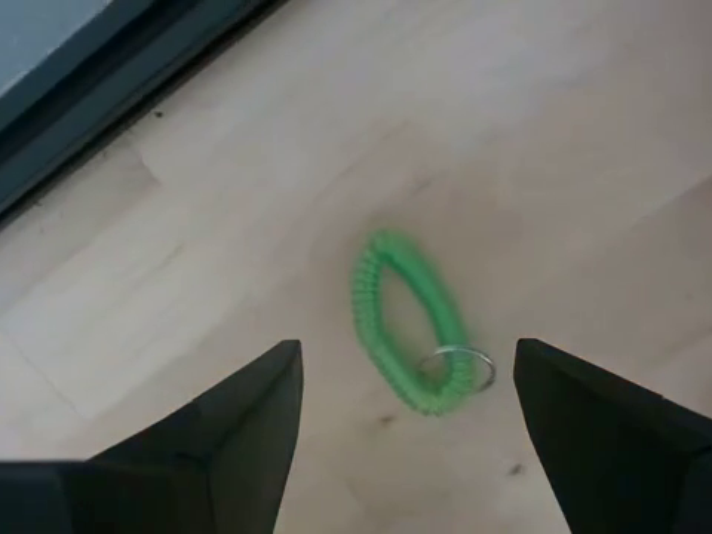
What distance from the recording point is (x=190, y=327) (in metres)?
0.141

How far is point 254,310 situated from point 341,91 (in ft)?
0.216

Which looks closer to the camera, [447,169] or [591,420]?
[591,420]

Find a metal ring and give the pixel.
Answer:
(470, 365)

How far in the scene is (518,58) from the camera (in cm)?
13.0

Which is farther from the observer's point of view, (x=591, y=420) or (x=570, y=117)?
(x=570, y=117)

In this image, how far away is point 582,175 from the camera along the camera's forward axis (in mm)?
136

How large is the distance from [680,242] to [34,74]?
183 millimetres

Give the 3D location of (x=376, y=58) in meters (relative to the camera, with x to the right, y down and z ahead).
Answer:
(0.005, -0.054, 0.125)

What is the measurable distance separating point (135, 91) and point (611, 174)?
0.131 m

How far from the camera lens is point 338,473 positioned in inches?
6.07

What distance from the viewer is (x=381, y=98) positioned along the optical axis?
0.418 ft

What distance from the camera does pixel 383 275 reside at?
0.140 metres

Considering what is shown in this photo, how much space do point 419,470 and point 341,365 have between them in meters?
0.045

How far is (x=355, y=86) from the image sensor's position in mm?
126

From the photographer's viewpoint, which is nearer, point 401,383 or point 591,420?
point 591,420

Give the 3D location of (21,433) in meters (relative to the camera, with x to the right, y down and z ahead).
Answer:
(-0.104, 0.052, 0.149)

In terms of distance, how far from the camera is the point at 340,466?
15.4cm
